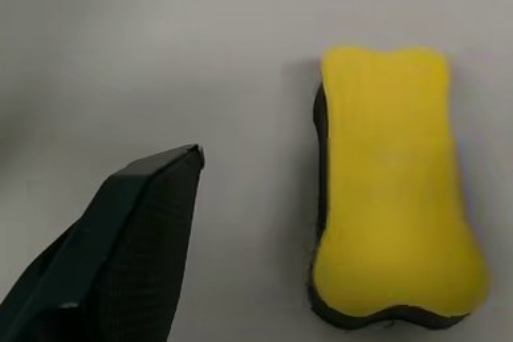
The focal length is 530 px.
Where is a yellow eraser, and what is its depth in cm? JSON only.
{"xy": [397, 182], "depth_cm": 12.6}
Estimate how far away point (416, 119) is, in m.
0.14
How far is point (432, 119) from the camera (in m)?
0.14
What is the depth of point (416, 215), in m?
0.12
